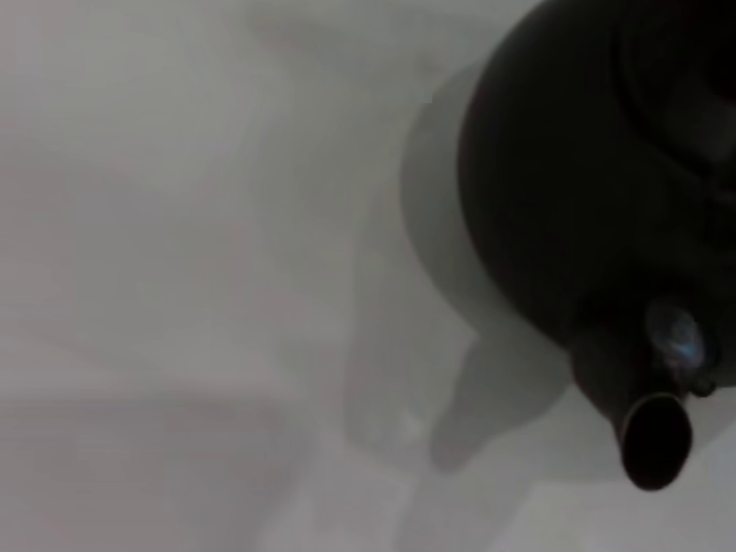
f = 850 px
<question>From where this photo was taken, how far away is the spot at [353, 407]?
1. 414 mm
2. 275 mm</question>
<answer>2</answer>
<question>What's the z-distance of the teapot located at [593, 174] from the camera?
1. 462 mm
2. 921 mm
3. 232 mm</question>
<answer>3</answer>
<question>between the spot at [52, 483] and the spot at [432, 144] which is further from camera
1. the spot at [52, 483]
2. the spot at [432, 144]</question>
<answer>2</answer>
